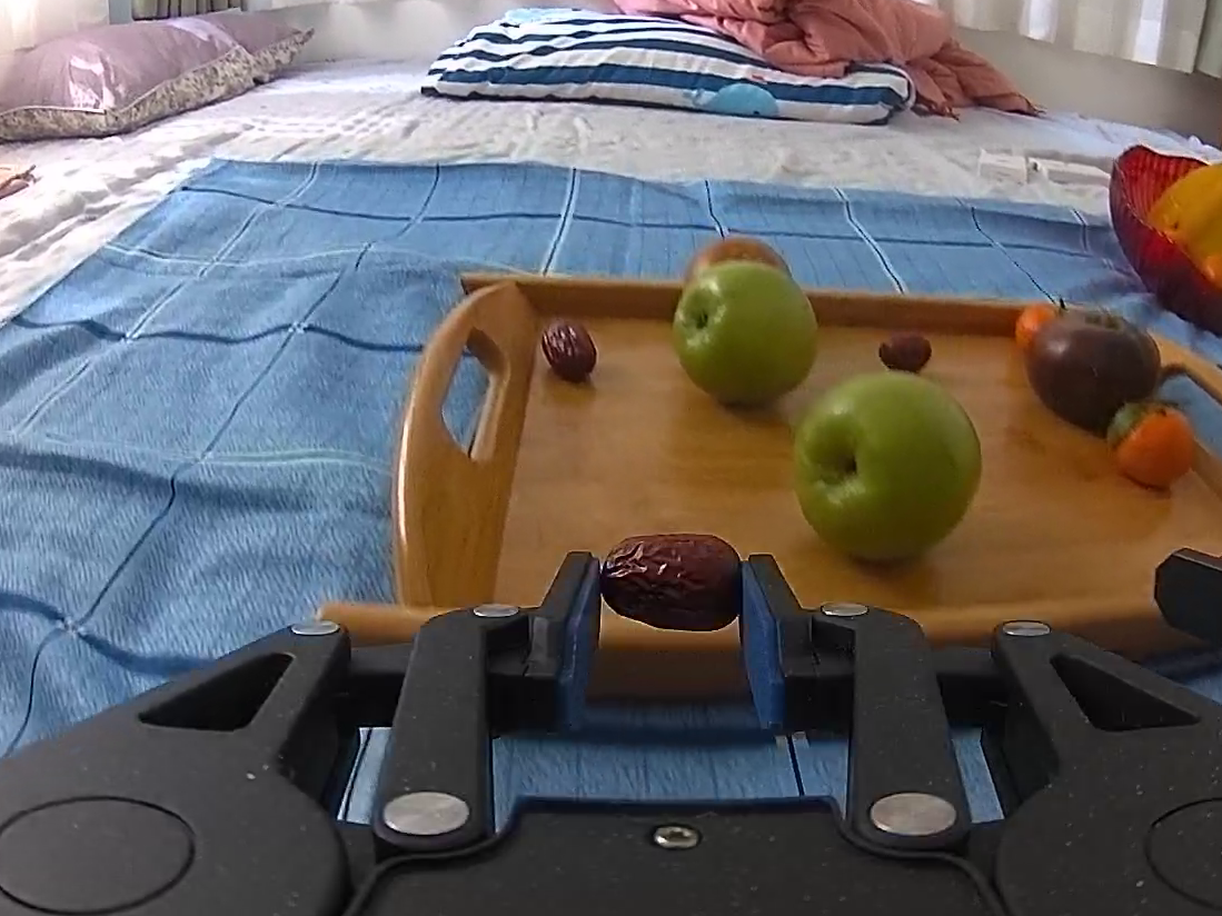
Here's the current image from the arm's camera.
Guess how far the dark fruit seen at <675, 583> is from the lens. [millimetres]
I'd estimate 147 millimetres.

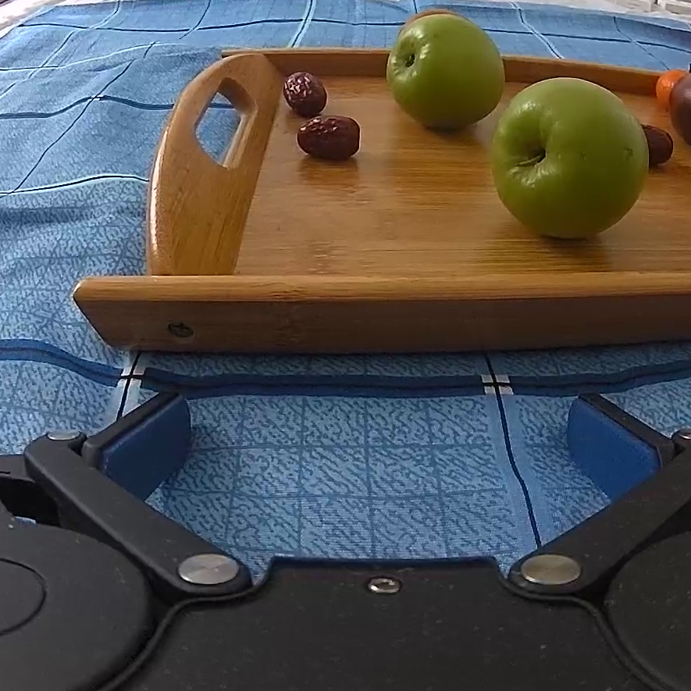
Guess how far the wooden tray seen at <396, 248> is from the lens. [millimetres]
I'd estimate 212 millimetres.

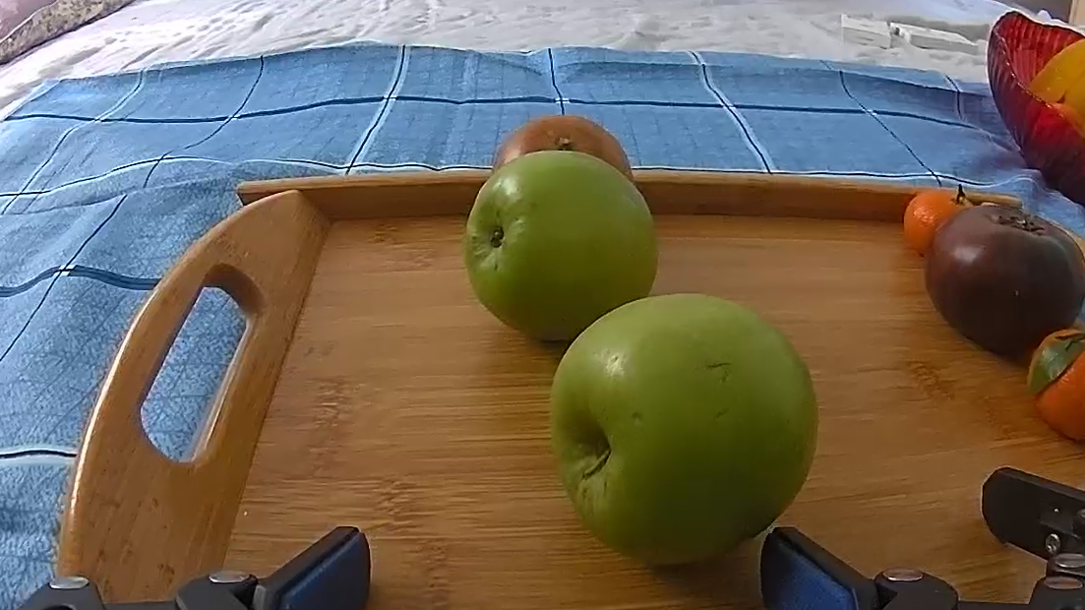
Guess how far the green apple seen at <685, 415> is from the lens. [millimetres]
I'd estimate 136 millimetres.

